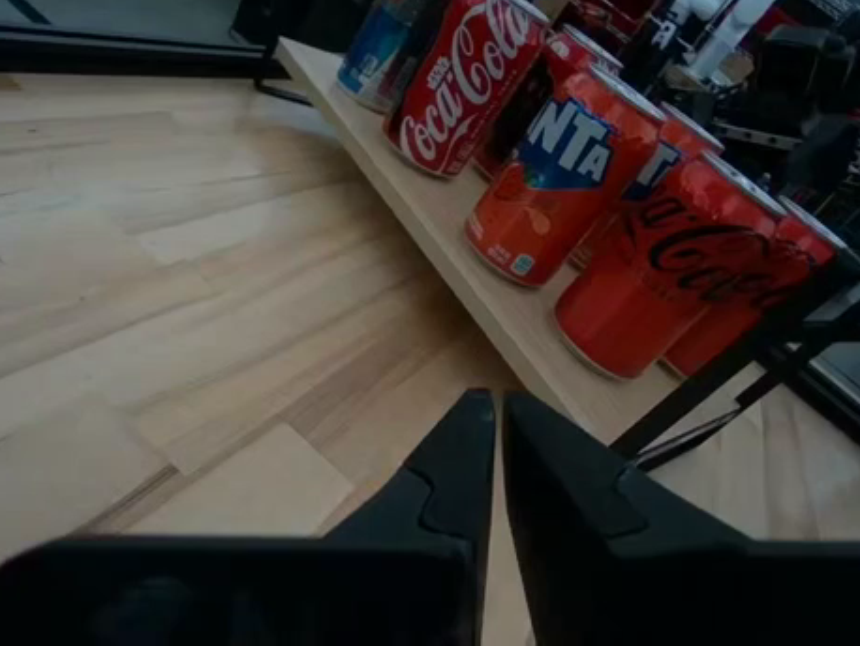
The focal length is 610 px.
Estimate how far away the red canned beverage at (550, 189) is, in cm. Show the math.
True size ≈ 12.0 cm
Edge pixels: (491, 264), (631, 88)
Apparent size = √((631 - 491)² + (264 - 88)²) = 225 px
Depth = focal length × true size / apparent size = 610 × 12.0 / 225 = 32.5 cm
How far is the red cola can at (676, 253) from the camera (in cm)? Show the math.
True size ≈ 12.1 cm
Edge pixels: (580, 354), (746, 181)
Apparent size = √((746 - 580)² + (354 - 181)²) = 240 px
Depth = focal length × true size / apparent size = 610 × 12.1 / 240 = 30.8 cm
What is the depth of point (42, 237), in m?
0.26
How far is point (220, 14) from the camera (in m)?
2.97
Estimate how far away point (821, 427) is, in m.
0.64
